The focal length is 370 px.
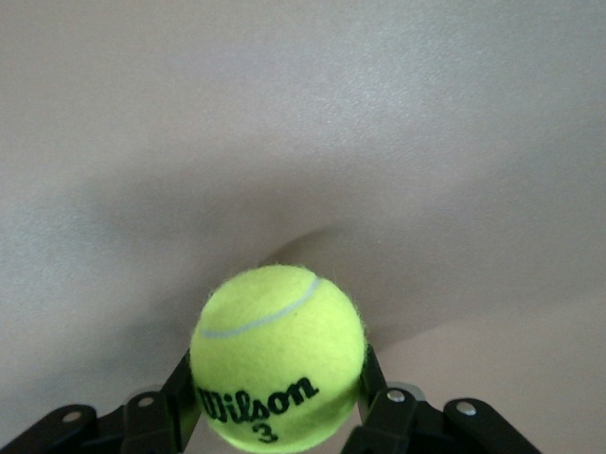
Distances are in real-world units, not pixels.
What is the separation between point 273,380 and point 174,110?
0.114 meters

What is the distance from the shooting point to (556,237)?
0.557ft

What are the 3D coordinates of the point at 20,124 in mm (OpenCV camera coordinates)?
(-120, -44, 152)

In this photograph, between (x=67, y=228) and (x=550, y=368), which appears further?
(x=550, y=368)

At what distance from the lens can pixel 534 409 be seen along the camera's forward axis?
188 millimetres

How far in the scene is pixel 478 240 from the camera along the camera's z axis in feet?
0.554

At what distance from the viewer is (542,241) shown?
0.557 ft

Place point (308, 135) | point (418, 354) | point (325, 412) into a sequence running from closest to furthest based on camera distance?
point (325, 412) < point (308, 135) < point (418, 354)

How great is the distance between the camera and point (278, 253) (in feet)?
0.550

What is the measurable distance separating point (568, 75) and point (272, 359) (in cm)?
16.8

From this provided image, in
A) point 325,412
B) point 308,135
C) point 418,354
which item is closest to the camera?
point 325,412

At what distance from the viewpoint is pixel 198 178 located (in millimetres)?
159

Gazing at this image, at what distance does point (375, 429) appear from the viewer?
0.303ft

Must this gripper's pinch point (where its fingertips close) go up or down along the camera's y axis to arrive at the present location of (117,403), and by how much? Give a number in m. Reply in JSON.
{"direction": "down", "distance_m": 0.027}

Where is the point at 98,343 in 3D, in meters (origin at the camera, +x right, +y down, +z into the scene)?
(-0.098, 0.055, 0.174)

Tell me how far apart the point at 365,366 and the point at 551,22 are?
0.159m

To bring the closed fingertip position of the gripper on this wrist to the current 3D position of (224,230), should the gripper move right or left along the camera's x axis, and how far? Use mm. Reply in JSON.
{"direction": "left", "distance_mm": 25}

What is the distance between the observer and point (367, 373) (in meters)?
0.130

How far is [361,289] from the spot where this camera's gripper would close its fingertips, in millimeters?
49

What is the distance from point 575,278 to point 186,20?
0.688ft

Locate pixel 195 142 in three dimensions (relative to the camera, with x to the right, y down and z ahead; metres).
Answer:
(-0.047, -0.037, 0.156)

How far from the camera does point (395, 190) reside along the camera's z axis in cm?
16.3

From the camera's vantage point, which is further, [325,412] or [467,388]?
[467,388]

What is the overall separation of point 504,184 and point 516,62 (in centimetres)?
5.2

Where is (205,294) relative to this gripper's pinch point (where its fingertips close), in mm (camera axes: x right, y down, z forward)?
(-35, -29, 7)

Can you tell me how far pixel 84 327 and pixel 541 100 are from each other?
23.1 centimetres

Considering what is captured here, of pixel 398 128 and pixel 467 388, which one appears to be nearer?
pixel 398 128
